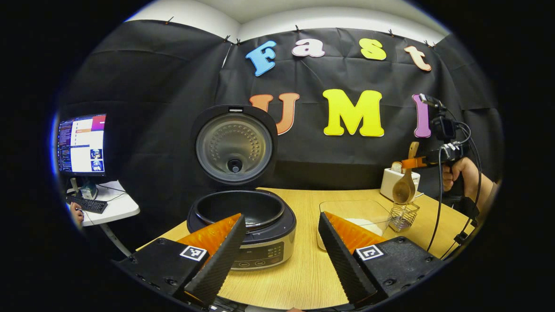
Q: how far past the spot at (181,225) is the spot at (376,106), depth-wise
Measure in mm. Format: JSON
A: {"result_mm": 270}
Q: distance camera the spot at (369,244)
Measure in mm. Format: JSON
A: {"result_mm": 71}
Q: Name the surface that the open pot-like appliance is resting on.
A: It is resting on a light wooden table.
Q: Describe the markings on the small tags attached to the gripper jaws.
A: They are square black-and-white tags with blocky marker patterns.
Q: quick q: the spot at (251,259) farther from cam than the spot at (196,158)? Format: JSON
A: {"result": false}
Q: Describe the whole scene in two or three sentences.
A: A fisheye view shows an open rice cooker on a wooden table, with two dark gripper jaws with orange inner faces reaching in from the bottom. Colourful letters hang on a black cloth backdrop behind it. A monitor sits on a white desk at the left, and a hand holds a device with cables at the right.
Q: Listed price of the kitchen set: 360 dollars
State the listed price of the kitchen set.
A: The listed price of the kitchen set is 360 dollars.
